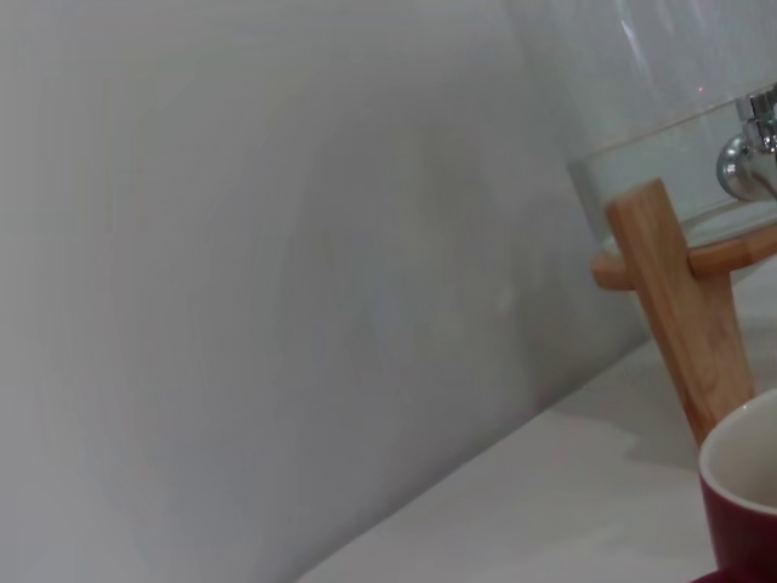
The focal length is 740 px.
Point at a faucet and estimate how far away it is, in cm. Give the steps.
Location: (753, 152)
Opposite edges: (746, 96), (746, 201)
Size in the image = 201 - 96 = 105 px
Physical size ≈ 4.9 cm
Depth = focal length × physical size / size in the image = 740 × 4.9 / 105 = 34.5 cm
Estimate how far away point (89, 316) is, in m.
0.394
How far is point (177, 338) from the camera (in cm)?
41.7
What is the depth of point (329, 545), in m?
0.455
